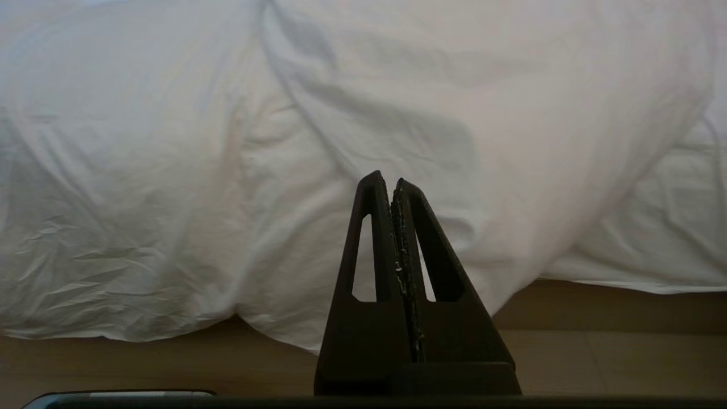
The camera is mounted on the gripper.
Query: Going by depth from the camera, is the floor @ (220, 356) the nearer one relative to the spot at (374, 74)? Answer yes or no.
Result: no
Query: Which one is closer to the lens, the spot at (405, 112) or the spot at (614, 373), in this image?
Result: Closer: the spot at (405, 112)
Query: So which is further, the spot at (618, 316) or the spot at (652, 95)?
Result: I'd go with the spot at (618, 316).
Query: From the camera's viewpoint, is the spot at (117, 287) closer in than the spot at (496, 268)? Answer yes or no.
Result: no
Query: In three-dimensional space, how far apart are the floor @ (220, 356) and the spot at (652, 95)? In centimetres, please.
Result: About 80.1 cm, straight-line.
